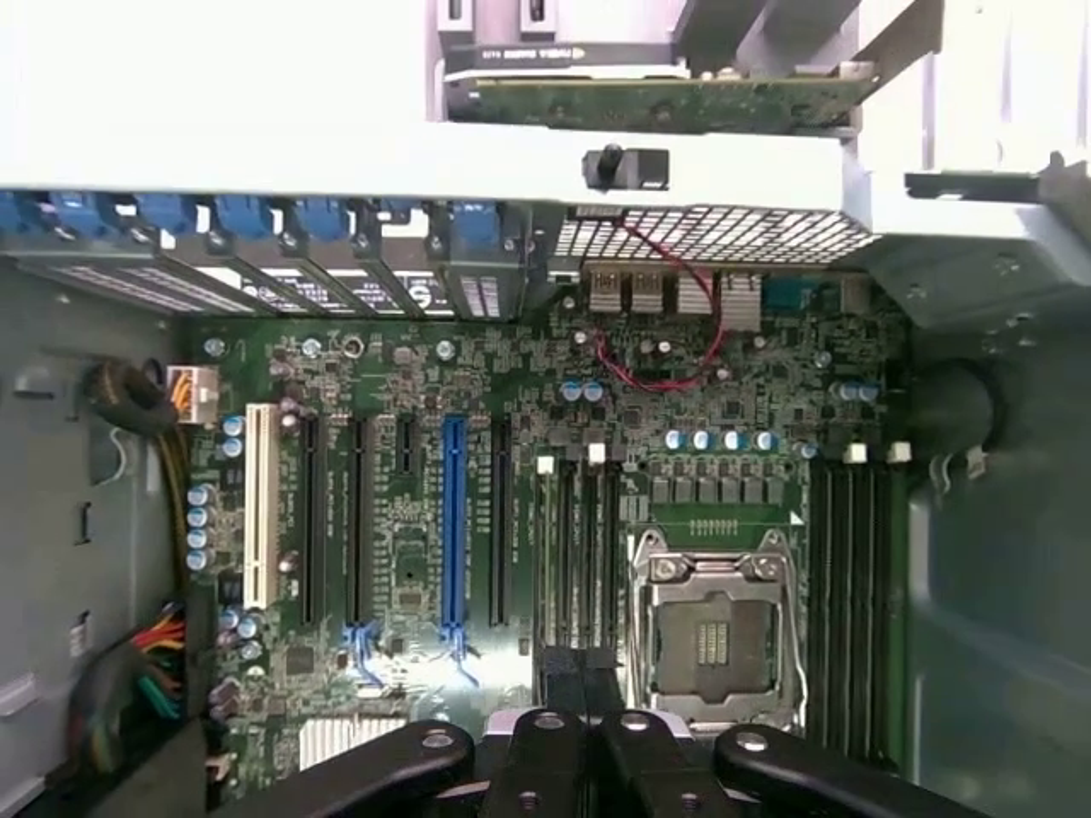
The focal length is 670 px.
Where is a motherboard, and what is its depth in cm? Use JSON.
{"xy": [437, 503], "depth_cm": 29.7}
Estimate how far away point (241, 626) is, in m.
0.284
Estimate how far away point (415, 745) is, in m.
0.090
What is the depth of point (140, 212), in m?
0.182
